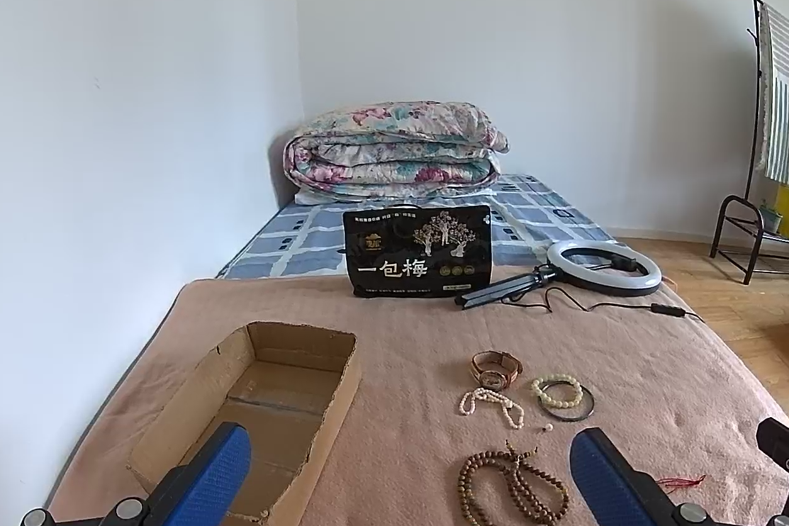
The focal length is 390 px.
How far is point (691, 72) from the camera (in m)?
1.342
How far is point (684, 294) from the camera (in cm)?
133.6
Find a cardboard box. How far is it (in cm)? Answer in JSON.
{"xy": [284, 382], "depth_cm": 46.9}
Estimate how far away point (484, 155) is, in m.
1.198
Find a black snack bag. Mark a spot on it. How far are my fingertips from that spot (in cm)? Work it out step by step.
Where the fingertips would meet: at (405, 418), depth ~ 13.1 cm
Black snack bag: at (399, 251), depth ~ 62.4 cm
Ahead = object depth - fingertip depth = 62.4 - 13.1 = 49.3 cm
Right of the fingertips ~ -1.0 cm
Down from the fingertips ~ -14.1 cm
Straight-line distance = sqrt(ahead**2 + right**2 + down**2) = sqrt(49.3**2 + (-1.0)**2 + (-14.1)**2) = 51.3 cm
